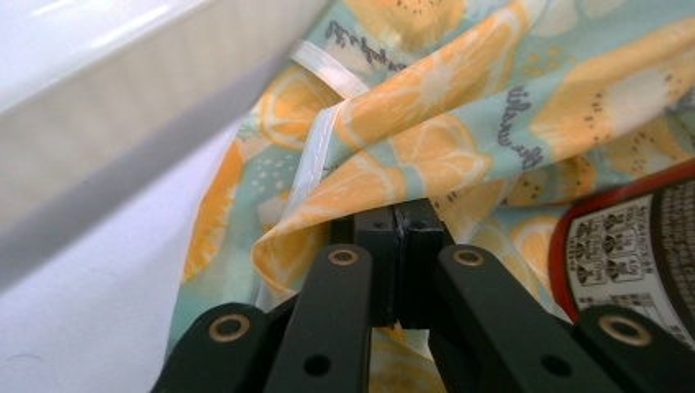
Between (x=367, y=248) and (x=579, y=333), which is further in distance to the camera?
(x=367, y=248)

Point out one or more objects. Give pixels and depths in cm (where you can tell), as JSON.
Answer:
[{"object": "cloth", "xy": [425, 130]}, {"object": "jar", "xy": [631, 246], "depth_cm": 9.5}]

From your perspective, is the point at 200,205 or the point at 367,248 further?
the point at 200,205

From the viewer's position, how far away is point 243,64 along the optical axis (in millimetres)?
109

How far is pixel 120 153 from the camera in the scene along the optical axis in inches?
3.82

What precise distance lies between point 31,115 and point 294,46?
76 mm

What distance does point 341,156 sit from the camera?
0.090 m

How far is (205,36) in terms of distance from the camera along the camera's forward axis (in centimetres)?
8.9

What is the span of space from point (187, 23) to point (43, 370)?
8.7cm

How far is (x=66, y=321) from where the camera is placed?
8.6 cm

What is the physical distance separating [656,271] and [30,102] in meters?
0.143

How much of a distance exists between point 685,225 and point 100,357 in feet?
0.475

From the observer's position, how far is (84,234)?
9.4cm

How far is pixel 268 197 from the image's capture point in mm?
91

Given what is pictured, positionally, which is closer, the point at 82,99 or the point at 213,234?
the point at 82,99

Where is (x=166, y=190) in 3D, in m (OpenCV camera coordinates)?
(-0.052, -0.001, 0.102)

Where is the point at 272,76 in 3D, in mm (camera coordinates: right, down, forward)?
(-25, -41, 120)

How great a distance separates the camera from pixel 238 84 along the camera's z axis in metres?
0.114
